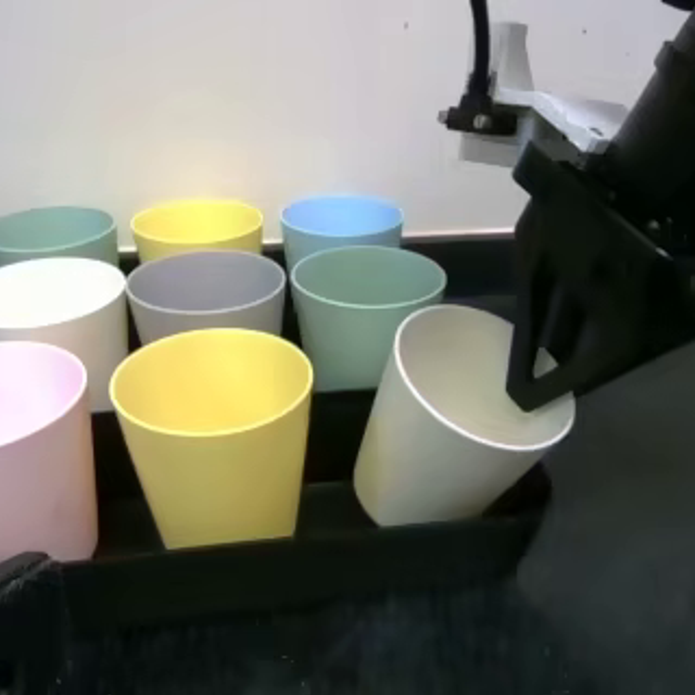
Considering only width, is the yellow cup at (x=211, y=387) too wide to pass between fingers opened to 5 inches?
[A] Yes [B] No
[B] No
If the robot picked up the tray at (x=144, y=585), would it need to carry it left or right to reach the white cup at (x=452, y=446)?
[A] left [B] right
[B] right
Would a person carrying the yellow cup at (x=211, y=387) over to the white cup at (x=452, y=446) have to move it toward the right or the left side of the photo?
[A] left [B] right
[B] right
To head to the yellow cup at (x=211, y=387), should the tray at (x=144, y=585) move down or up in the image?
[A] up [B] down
[A] up
